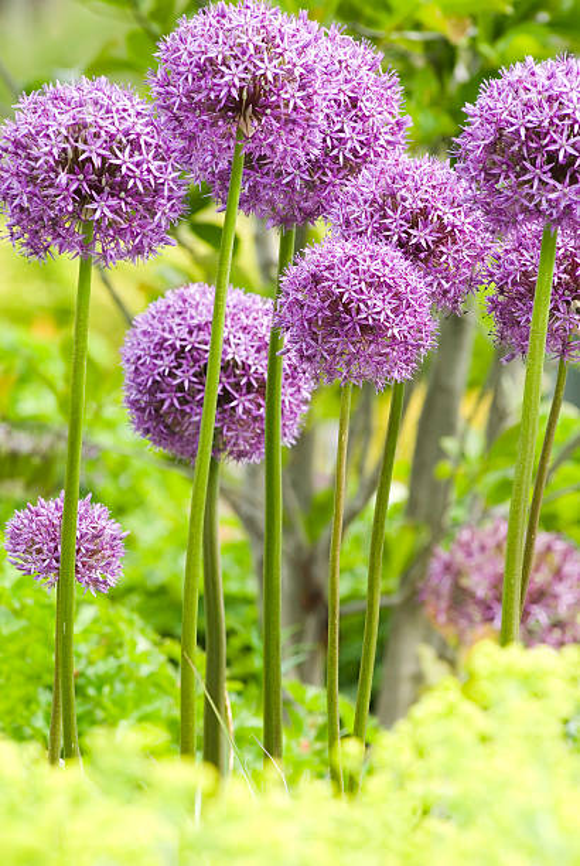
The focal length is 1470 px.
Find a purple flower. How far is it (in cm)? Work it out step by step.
Position in the image: (340, 140)
Edges: (266, 218), (381, 55)
Size in the image = sqrt((381 - 266)^2 + (218 - 55)^2) = 199 px
Physical size: about 10.8 cm
Distance from the camera = focal length * physical size / size in the image = 1470 * 10.8 / 199 = 79.8 cm
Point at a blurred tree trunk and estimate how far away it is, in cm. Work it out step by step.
Position in the image: (426, 512)
Edges: (392, 722), (457, 317)
Size in the image = sqrt((457 - 392)^2 + (722 - 317)^2) = 410 px
Physical size: about 44.0 cm
Distance from the camera = focal length * physical size / size in the image = 1470 * 44.0 / 410 = 157.8 cm
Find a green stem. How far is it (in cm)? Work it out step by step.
Position in the image: (203, 466)
Edges: (181, 750), (236, 139)
Size in the image = sqrt((236 - 181)^2 + (750 - 139)^2) = 613 px
Physical size: about 30.7 cm
Distance from the camera = focal length * physical size / size in the image = 1470 * 30.7 / 613 = 73.6 cm
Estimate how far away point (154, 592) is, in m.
1.998
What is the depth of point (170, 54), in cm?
75.9
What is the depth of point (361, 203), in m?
0.787
